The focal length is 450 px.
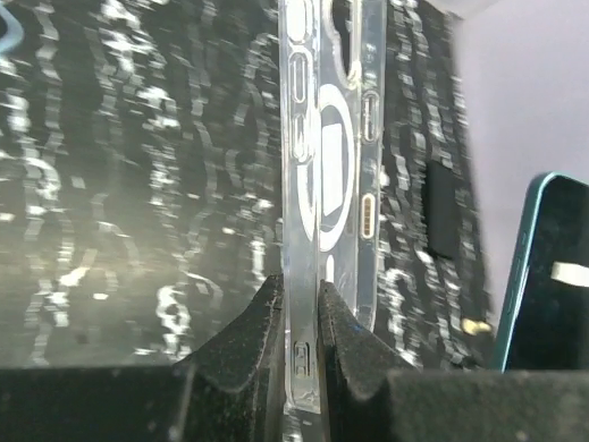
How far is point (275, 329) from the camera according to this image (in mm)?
100

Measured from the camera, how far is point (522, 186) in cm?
73.8

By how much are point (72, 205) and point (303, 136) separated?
30.3cm

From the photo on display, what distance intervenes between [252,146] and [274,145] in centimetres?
3.0

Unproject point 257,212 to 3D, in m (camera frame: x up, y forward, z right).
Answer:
(0.009, 0.476, -0.039)

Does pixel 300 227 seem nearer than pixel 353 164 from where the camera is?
Yes

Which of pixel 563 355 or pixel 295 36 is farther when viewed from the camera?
pixel 563 355

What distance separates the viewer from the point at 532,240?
0.625 ft

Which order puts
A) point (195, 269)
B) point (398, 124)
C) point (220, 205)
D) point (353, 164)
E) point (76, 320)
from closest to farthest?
point (353, 164)
point (76, 320)
point (195, 269)
point (220, 205)
point (398, 124)

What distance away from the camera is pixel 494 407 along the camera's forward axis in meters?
0.031

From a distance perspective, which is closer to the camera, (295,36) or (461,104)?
(295,36)

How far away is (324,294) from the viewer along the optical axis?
0.126 metres

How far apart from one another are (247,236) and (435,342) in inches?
13.13

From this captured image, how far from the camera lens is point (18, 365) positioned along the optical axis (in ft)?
1.043

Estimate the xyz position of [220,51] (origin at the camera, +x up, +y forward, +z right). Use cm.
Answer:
(18.4, 49.2, -8.0)

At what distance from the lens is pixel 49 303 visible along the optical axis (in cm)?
33.9

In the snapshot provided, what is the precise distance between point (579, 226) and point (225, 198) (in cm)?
32.7

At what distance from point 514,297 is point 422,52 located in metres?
0.668

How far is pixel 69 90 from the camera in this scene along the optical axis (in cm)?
38.2

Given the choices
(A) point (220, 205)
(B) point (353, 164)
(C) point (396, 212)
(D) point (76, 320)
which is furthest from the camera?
(C) point (396, 212)

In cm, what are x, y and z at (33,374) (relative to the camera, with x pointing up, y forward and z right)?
(-1.2, 3.4, -2.0)

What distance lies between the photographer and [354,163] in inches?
6.63

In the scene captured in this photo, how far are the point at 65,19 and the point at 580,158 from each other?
0.704 meters
